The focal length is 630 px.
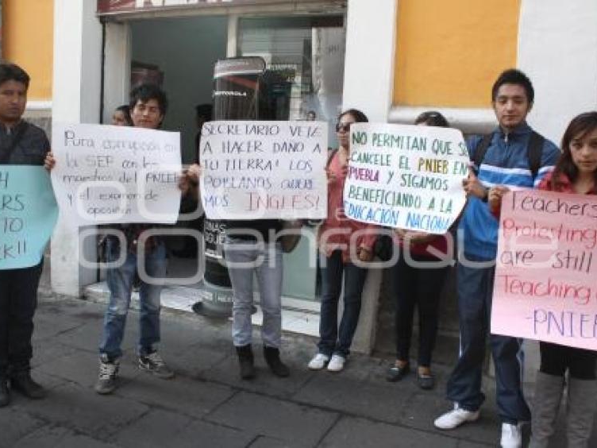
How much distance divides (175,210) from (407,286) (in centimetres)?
160

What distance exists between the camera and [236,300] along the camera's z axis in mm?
4259

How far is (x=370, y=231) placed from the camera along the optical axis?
420cm

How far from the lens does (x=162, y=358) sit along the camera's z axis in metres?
4.54

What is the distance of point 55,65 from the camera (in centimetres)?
590

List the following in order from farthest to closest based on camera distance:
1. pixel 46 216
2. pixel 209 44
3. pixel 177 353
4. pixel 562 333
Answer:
pixel 209 44 → pixel 177 353 → pixel 46 216 → pixel 562 333

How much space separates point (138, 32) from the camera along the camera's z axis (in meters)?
7.06

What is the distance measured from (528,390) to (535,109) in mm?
1837

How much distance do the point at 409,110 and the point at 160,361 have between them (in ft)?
8.04

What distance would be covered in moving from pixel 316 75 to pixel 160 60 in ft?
9.57

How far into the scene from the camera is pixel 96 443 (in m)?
3.32

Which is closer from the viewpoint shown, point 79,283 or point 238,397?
point 238,397

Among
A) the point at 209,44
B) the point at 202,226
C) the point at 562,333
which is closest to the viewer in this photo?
the point at 562,333

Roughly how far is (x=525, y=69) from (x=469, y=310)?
1.63 m

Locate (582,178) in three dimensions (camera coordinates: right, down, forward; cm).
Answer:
(134, -21, 295)

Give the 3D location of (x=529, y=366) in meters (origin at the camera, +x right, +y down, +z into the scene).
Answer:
(1.53, 0.94, 4.15)

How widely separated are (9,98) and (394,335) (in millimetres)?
3012

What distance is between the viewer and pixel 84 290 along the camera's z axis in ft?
19.9

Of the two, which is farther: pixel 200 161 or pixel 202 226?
pixel 202 226

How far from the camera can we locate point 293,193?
4063 millimetres

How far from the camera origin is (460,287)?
11.5 ft

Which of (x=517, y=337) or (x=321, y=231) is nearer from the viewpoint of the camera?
(x=517, y=337)

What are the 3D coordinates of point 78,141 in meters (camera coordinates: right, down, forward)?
(-1.33, -0.49, 3.79)
